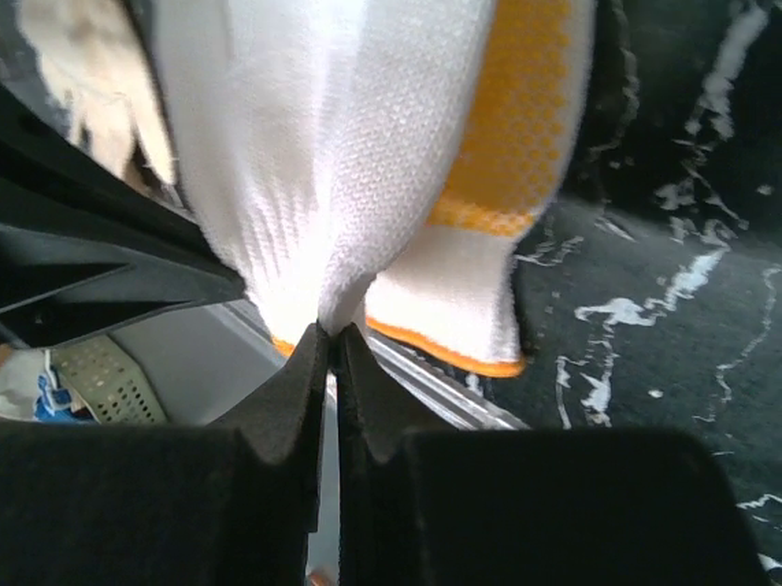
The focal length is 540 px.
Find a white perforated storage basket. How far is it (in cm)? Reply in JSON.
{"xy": [95, 370], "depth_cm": 74.8}
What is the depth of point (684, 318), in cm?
14.5
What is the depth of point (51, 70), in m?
0.370
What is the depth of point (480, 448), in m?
0.032
